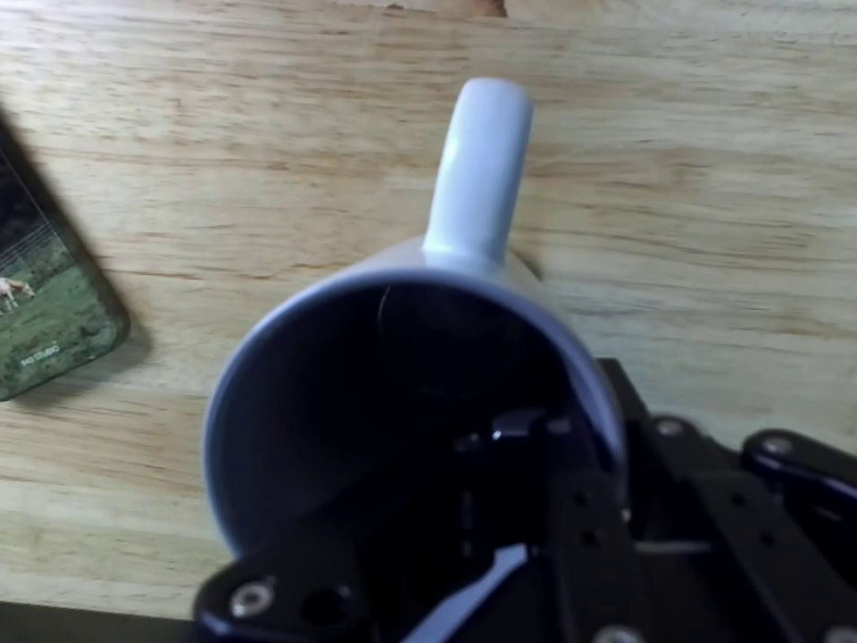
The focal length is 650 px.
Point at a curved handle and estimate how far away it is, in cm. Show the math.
Position in the image: (478, 173)
Opposite edges: (439, 164), (520, 181)
Apparent size = √((520 − 439)² + (181 − 164)²) = 83 px
Real size ≈ 1.8 cm
Distance from the camera = focal length × real size ÷ apparent size = 650 × 1.8 ÷ 83 = 14.1 cm
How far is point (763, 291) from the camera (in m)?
0.25
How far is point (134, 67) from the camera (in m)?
0.23
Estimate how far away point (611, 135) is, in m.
0.23
